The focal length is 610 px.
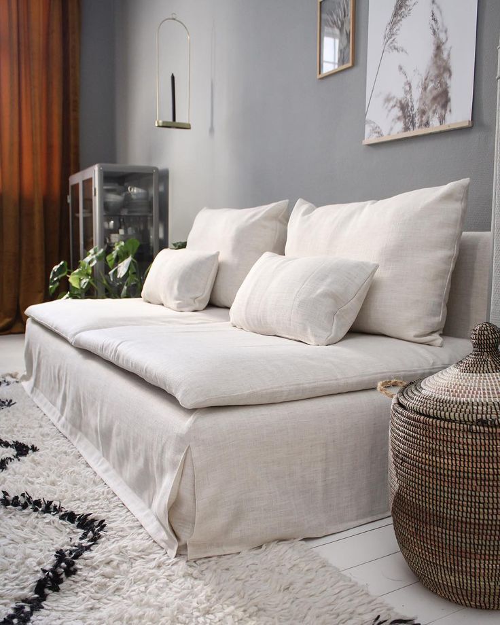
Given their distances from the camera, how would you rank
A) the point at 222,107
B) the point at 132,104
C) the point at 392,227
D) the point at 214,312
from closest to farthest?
the point at 392,227
the point at 214,312
the point at 222,107
the point at 132,104

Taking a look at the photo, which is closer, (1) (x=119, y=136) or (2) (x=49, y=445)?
(2) (x=49, y=445)

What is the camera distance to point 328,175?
2.76m

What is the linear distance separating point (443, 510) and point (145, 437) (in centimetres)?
74

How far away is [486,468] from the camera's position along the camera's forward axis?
1.18 metres

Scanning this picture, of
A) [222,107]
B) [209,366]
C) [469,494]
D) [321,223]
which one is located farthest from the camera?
[222,107]

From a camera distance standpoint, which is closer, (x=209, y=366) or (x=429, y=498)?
(x=429, y=498)

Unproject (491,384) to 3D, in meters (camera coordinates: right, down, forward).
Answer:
(0.48, 0.14, 1.23)

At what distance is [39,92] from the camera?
15.9 ft

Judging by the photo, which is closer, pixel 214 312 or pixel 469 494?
pixel 469 494

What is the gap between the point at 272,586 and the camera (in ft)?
4.24

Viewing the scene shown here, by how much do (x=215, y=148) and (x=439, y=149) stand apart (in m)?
1.82

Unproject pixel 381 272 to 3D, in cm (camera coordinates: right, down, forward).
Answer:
(42, -13, 195)

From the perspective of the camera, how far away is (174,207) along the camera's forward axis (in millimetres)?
4277

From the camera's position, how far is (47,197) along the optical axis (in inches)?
197

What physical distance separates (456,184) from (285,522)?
3.62ft

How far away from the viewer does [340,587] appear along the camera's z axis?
50.9 inches

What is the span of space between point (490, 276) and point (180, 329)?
3.57ft

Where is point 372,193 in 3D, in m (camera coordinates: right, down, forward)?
(0.50, -0.48, 2.50)

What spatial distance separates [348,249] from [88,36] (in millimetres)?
4007

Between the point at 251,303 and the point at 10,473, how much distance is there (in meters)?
0.95

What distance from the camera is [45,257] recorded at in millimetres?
5035

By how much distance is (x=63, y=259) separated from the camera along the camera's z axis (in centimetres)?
509
